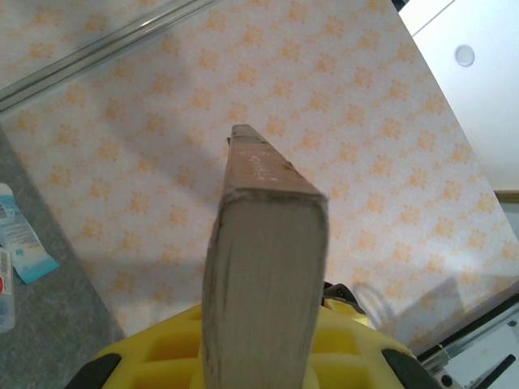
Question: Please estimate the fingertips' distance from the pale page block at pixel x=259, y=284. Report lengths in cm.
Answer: 5 centimeters from the fingertips.

